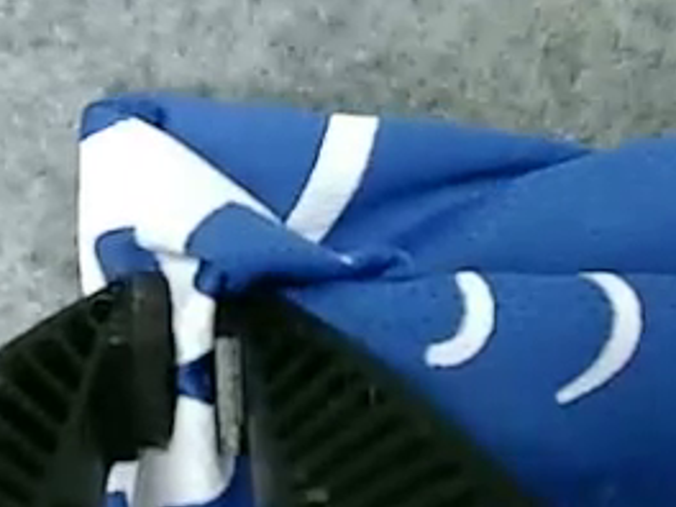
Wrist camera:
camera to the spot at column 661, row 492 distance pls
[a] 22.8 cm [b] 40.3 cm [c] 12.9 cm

[c] 12.9 cm

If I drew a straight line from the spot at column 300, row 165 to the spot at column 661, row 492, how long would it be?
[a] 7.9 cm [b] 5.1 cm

[b] 5.1 cm

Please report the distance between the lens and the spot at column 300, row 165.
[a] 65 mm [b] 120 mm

[b] 120 mm

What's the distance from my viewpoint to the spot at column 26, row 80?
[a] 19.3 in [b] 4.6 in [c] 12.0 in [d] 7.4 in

[b] 4.6 in

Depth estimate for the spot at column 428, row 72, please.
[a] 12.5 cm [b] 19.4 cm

[a] 12.5 cm

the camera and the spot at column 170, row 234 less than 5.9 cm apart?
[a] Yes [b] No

[b] No

